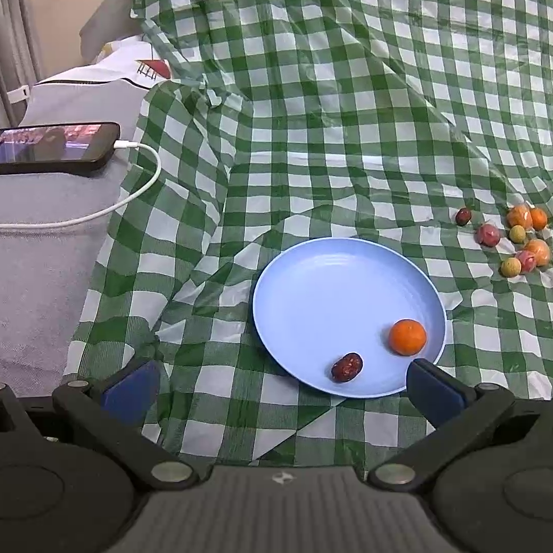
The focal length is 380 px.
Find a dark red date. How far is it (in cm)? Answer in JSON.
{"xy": [346, 369], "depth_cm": 32.6}
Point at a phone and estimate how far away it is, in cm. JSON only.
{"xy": [51, 148], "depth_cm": 29.3}
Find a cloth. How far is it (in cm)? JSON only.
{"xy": [366, 83], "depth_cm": 56.3}
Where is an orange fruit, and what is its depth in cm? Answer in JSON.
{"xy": [409, 337], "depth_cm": 34.6}
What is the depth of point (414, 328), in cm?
35.0
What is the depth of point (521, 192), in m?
0.557
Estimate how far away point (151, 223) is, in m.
0.350
